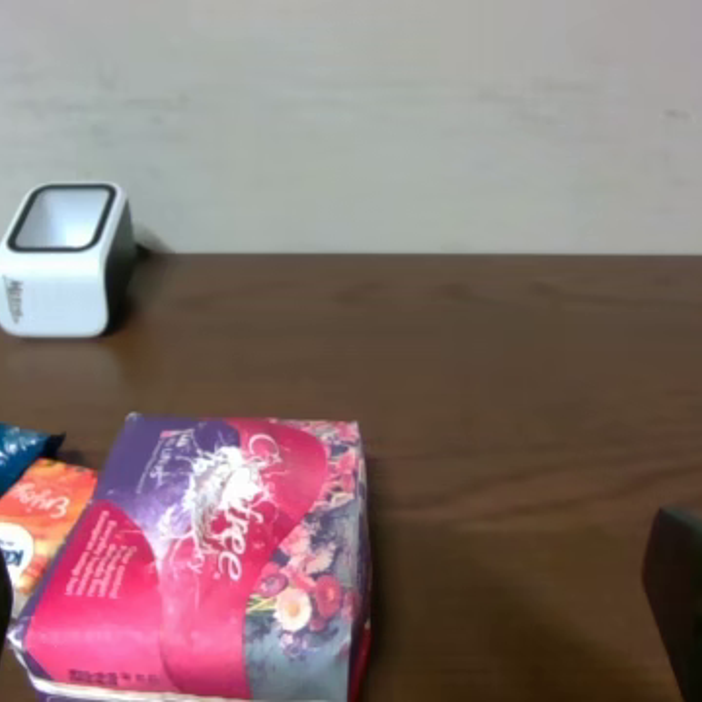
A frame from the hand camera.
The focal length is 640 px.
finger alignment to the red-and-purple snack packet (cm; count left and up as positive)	(4, -10)
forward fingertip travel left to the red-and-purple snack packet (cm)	9
